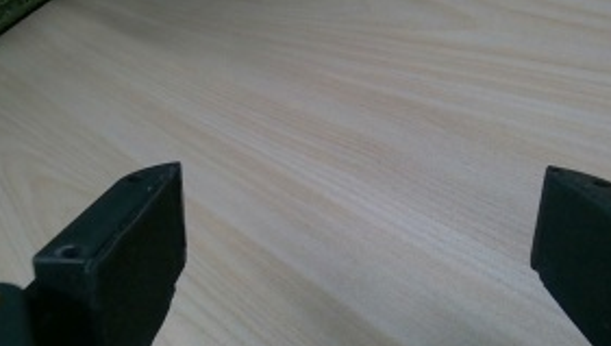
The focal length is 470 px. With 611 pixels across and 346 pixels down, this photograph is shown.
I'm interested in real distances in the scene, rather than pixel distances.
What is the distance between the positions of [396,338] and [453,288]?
2.2 centimetres

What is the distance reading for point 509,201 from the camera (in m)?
0.149

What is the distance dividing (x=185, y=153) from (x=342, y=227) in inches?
3.45

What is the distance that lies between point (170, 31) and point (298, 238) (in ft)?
0.593

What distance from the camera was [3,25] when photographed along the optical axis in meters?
0.362

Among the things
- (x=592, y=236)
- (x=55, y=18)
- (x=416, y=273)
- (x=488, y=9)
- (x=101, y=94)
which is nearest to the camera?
(x=592, y=236)

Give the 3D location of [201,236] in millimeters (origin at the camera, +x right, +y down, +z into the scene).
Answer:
(-40, 24, 182)

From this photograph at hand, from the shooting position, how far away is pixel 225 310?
0.159 metres

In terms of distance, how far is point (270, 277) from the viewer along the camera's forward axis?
0.529 ft

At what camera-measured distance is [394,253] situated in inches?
5.97

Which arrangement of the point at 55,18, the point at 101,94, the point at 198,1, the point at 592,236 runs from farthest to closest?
1. the point at 55,18
2. the point at 198,1
3. the point at 101,94
4. the point at 592,236

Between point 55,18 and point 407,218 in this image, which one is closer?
point 407,218

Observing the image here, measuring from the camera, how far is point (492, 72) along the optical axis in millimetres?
183

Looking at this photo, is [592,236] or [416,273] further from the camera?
[416,273]

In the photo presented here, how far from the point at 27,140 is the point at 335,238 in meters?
0.198

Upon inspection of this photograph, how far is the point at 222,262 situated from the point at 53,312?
10.7 cm

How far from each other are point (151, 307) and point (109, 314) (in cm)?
1.5

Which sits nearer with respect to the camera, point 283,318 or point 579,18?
point 283,318

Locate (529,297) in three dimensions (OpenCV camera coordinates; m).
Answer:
(0.062, 0.034, 0.131)

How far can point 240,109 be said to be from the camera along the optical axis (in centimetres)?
22.0

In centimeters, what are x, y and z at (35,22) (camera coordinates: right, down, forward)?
(-20.8, -11.6, 36.2)

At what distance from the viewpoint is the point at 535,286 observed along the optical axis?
0.132 metres

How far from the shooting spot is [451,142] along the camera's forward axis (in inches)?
6.71
